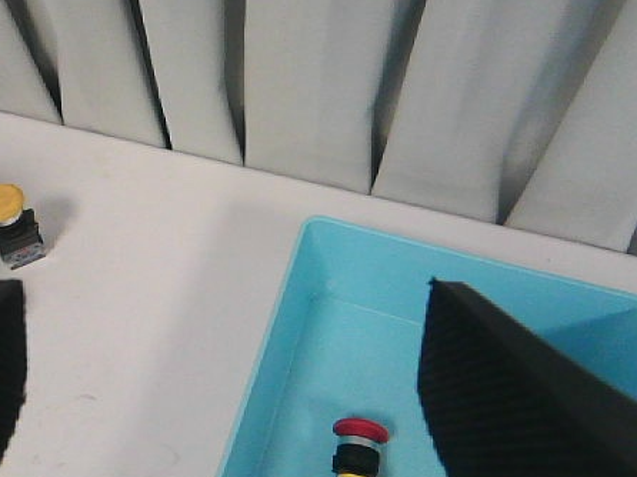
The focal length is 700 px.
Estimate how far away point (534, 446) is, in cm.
8.1
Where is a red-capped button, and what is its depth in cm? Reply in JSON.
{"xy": [369, 429], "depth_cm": 48.5}
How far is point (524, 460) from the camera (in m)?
0.08
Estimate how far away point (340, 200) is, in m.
0.66
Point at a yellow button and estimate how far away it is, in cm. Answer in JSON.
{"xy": [2, 203], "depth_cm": 58.2}
